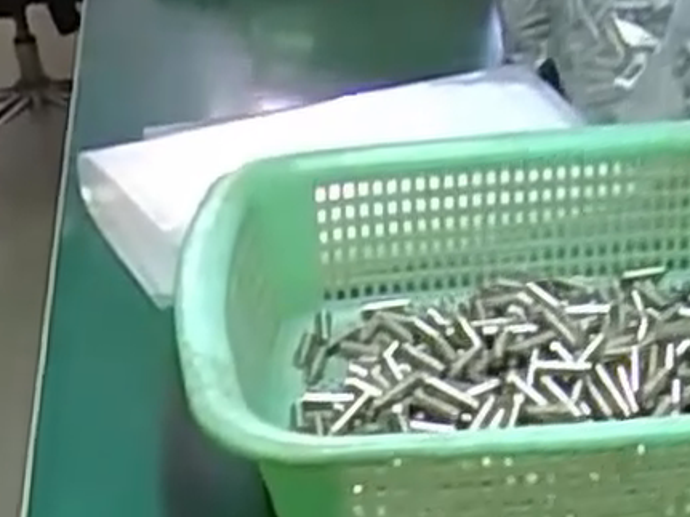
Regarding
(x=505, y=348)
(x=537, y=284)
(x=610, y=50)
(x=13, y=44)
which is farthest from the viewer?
(x=13, y=44)

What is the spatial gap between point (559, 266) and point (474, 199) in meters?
0.049

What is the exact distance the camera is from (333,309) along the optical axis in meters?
0.502

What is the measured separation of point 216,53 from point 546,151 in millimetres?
694

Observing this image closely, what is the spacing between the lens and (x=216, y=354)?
1.130 feet

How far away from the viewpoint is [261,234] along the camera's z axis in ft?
1.594

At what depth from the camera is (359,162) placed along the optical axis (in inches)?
19.58

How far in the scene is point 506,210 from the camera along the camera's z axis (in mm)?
503

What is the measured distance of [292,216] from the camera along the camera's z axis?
49.0 centimetres

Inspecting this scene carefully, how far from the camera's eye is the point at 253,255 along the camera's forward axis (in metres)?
0.483

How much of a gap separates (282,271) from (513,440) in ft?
0.676

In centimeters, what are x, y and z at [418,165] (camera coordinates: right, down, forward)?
(3.2, -4.0, 49.9)

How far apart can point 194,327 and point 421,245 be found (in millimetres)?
169

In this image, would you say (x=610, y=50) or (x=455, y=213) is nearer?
(x=455, y=213)

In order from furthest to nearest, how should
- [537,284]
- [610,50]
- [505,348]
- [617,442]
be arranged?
[610,50]
[537,284]
[505,348]
[617,442]

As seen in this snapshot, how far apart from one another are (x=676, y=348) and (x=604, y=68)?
0.285 meters

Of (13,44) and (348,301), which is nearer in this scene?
(348,301)

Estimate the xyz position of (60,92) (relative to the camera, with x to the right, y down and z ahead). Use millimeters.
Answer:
(-647, -377, 2673)

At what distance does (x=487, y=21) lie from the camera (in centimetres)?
112.7

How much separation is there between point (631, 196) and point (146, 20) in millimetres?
722

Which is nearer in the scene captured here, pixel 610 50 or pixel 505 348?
pixel 505 348

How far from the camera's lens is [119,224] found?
0.602m

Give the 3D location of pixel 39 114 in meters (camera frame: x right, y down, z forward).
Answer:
(-0.696, -0.327, 2.679)
